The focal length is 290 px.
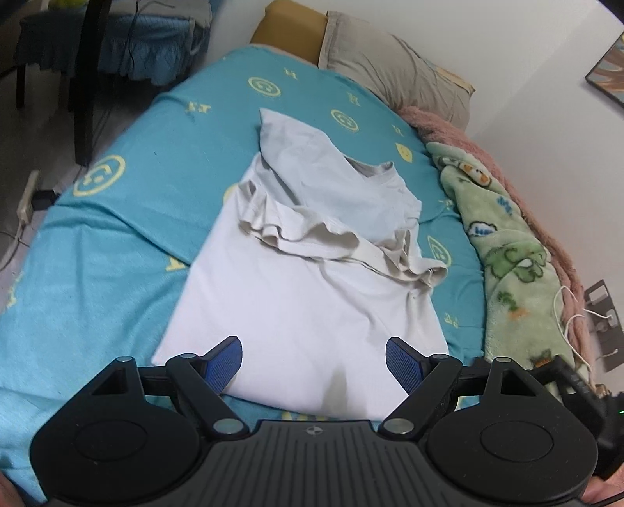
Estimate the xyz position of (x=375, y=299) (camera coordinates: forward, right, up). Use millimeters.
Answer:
(321, 67, -30)

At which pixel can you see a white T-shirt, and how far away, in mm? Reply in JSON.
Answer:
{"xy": [296, 296], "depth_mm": 279}

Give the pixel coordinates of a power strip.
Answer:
[29,197]

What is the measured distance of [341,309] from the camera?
0.964 ft

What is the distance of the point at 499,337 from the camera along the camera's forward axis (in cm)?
43.4

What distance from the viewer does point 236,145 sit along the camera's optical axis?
14.61 inches

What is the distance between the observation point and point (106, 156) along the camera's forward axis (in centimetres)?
27.6

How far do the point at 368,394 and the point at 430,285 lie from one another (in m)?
0.174

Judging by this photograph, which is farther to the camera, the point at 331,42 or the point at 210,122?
the point at 331,42

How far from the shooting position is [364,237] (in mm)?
367

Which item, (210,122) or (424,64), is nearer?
(210,122)

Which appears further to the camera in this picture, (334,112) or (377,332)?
(334,112)

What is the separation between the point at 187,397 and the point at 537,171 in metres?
1.251

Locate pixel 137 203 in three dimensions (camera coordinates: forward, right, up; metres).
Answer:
(0.249, -0.182, 0.070)

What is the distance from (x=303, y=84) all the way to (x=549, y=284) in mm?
765

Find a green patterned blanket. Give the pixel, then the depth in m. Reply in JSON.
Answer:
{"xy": [507, 250], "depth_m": 0.562}

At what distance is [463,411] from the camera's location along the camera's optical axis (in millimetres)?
61

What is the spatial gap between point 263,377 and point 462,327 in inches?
14.88

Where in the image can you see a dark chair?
(86, 78)

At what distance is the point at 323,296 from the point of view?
0.963 feet

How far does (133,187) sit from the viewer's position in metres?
0.258
